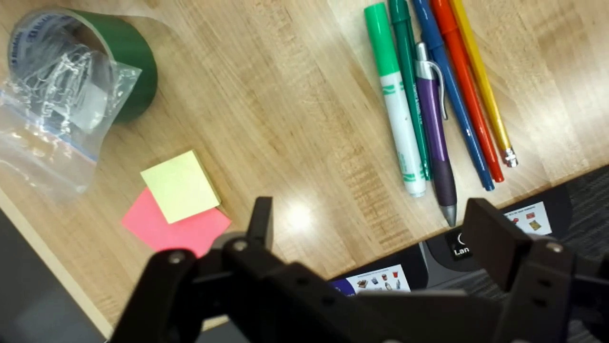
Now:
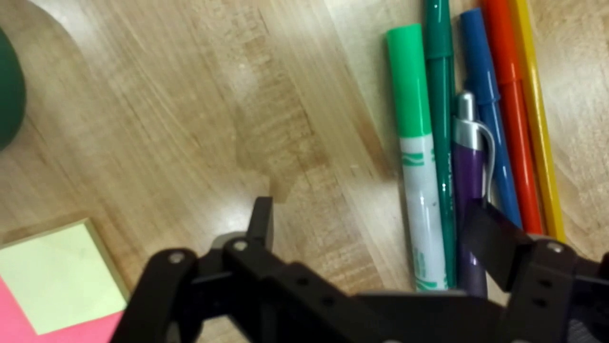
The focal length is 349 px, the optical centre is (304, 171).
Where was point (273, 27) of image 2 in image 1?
[294, 17]
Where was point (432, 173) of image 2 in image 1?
[402, 98]
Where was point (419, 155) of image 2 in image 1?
[392, 86]
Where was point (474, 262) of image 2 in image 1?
[442, 159]
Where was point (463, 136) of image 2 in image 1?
[421, 72]
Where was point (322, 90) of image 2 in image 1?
[328, 52]
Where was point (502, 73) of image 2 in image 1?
[442, 26]
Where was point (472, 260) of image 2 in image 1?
[441, 157]
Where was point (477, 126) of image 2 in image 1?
[429, 63]
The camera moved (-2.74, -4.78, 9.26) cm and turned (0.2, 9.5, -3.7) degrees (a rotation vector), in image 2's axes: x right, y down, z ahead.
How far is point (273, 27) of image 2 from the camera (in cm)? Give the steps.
In image 1: (294, 17)
Lens distortion: small
With the camera's turn undone = (294, 17) rotated by (-0.2, -9.5, 3.7) degrees = (246, 14)
Shift in x = 246 − 273 = -27 px
Pixels from centre = 246 − 304 = -58 px
Depth = (focal length × move right − pixels from centre × move ahead) ÷ shift = (349 × (-2.74) − (-58) × 9.26) ÷ (-27) = (-956.26 − (-537.08)) ÷ (-27) = -419.18 ÷ (-27) = 15.5 cm
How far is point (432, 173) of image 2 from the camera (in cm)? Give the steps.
In image 1: (402, 98)
Lens distortion: small
With the camera's turn undone = (402, 98) rotated by (-0.2, -9.5, 3.7) degrees = (346, 106)
Shift in x = 346 − 432 = -86 px
Pixels from centre = 346 − 304 = 42 px
Depth = (focal length × move right − pixels from centre × move ahead) ÷ shift = (349 × (-2.74) − 42 × 9.26) ÷ (-86) = (-956.26 − 388.92) ÷ (-86) = -1345.18 ÷ (-86) = 15.6 cm
